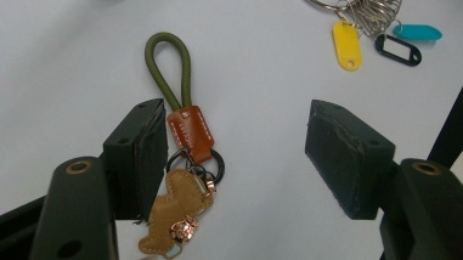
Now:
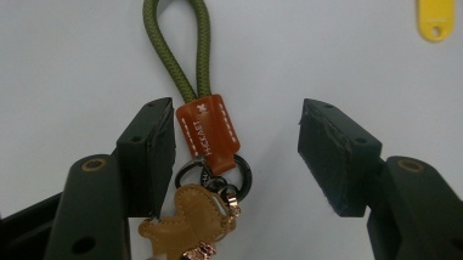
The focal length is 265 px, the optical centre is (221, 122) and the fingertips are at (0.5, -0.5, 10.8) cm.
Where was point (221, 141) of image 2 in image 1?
[200, 138]
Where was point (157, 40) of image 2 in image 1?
[154, 70]
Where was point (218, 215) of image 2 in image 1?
[199, 192]
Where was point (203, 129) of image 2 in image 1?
[186, 129]
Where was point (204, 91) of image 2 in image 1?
[187, 103]
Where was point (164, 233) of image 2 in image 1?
[157, 209]
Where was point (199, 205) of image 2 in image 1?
[184, 185]
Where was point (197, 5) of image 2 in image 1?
[181, 48]
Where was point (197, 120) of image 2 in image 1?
[182, 123]
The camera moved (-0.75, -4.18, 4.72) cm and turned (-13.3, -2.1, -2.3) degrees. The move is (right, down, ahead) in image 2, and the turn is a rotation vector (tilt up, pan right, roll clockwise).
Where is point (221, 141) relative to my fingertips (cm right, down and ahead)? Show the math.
Same point in image 1: (200, 138)
Lens distortion: small
With the camera's turn undone = (200, 138) rotated by (13.3, 2.1, 2.3) degrees = (210, 75)
Disparity in y = 75 − 141 = -66 px
Pixels from centre = 75 − 122 = -47 px
Depth = (focal length × move down − pixels from centre × move ahead) / disparity = (265 × (-4.18) − (-47) × 4.72) / (-66) = (-1107.7 − (-221.84)) / (-66) = -885.86 / (-66) = 13.4 cm
Right of the camera = (x − centre x) × depth / focal length = (221 − 221) × 13.4 / 265 = 0.0 cm
Down from the camera = (y − centre y) × depth / focal length = (141 − 122) × 13.4 / 265 = 1.0 cm
From the fingertips = (right, down, depth) − fingertips = (0.0, 1.0, 13.4) − (0.5, -0.5, 10.8) = (-0.5, 1.5, 2.6) cm
Between the fingers? no
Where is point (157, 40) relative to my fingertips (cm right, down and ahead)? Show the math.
Same point in image 1: (154, 70)
Lens distortion: small
With the camera's turn undone = (154, 70) rotated by (13.3, 2.1, 2.3) degrees = (163, 0)
Disparity in y = 0 − 40 = -40 px
Pixels from centre = 0 − 122 = -122 px
Depth = (focal length × move down − pixels from centre × move ahead) / disparity = (265 × (-4.18) − (-122) × 4.72) / (-40) = (-1107.7 − (-575.84)) / (-40) = -531.86 / (-40) = 13.3 cm
Right of the camera = (x − centre x) × depth / focal length = (157 − 221) × 13.3 / 265 = -3.2 cm
Down from the camera = (y − centre y) × depth / focal length = (40 − 122) × 13.3 / 265 = -4.1 cm
From the fingertips = (right, down, depth) − fingertips = (-3.2, -4.1, 13.3) − (0.5, -0.5, 10.8) = (-3.7, -3.6, 2.5) cm
Between the fingers? no
